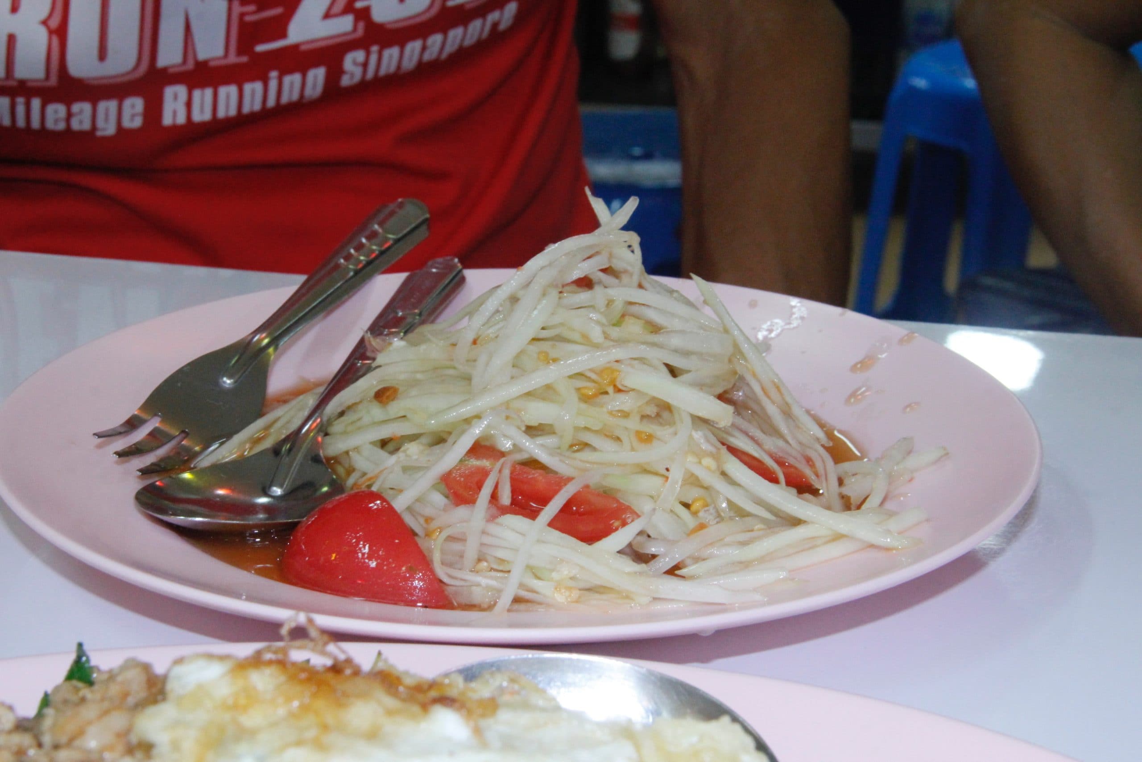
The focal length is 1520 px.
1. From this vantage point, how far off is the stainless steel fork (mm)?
445
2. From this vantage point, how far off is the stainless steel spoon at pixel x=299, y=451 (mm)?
399
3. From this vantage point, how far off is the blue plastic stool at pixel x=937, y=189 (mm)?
1155
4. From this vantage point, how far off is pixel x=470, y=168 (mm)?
661
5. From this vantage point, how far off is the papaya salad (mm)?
401
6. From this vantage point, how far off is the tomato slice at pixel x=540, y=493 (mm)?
381
